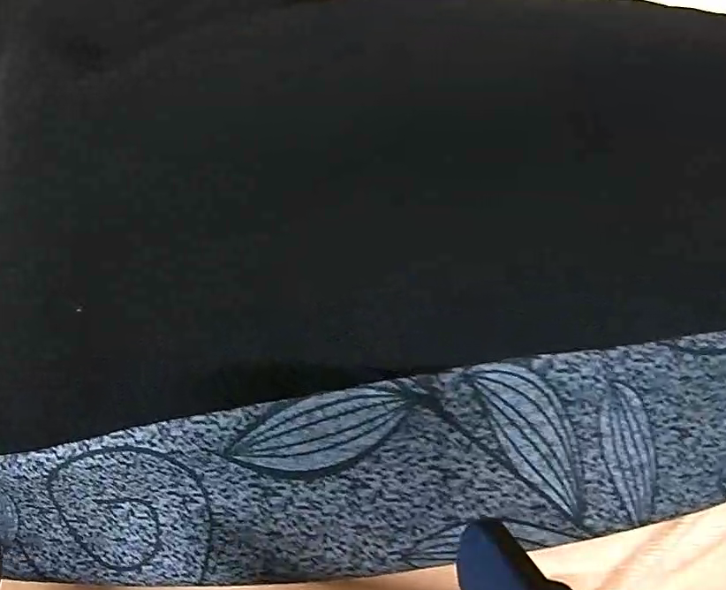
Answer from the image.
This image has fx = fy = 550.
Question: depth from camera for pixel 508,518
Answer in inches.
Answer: ~5.4 in

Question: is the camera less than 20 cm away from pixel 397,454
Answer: yes

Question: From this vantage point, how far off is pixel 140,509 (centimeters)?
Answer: ~13.8 cm

